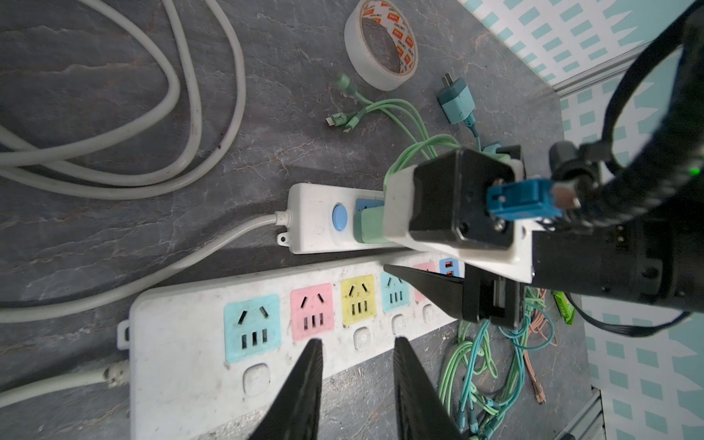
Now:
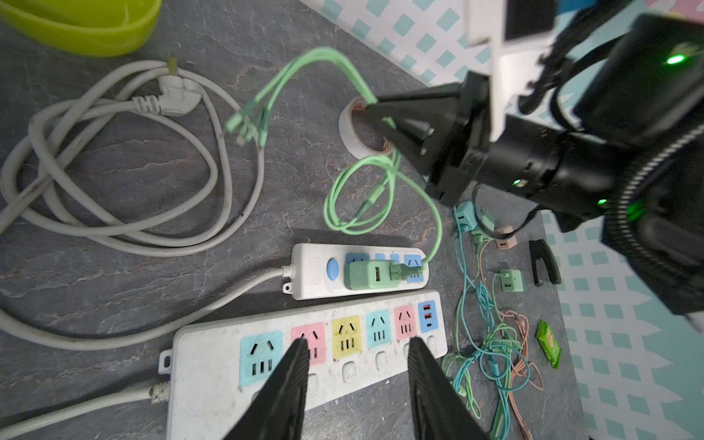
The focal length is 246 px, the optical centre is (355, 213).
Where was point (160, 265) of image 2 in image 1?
[107, 211]
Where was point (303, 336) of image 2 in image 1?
[305, 300]
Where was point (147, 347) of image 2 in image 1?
[100, 317]
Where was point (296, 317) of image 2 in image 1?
[296, 278]
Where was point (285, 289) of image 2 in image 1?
[280, 241]
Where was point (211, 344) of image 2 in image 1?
[183, 313]
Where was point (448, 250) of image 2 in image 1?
hidden
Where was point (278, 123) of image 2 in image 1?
[264, 25]
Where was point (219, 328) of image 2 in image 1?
[193, 292]
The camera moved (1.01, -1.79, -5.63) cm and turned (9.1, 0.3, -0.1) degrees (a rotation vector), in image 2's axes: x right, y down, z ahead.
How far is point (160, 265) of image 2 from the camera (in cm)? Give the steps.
Match in image 1: (107, 211)
Lens distortion: small
With the camera's turn undone = (107, 211) rotated by (-9.1, -0.3, 0.1) degrees = (102, 250)
Parallax in x = 102 − 160 = -58 px
Pixels from centre = 102 − 355 = -253 px
Depth = (focal length × move right − pixels from centre × move ahead) ÷ parallax = (246 × 1.01 − (-253) × (-5.63)) ÷ (-58) = (248.46 − 1424.39) ÷ (-58) = -1175.93 ÷ (-58) = 20.3 cm
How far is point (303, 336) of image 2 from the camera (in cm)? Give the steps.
Match in image 1: (305, 300)
Lens distortion: small, but non-square pixels can throw off triangulation
Estimated depth ≈ 22.4 cm
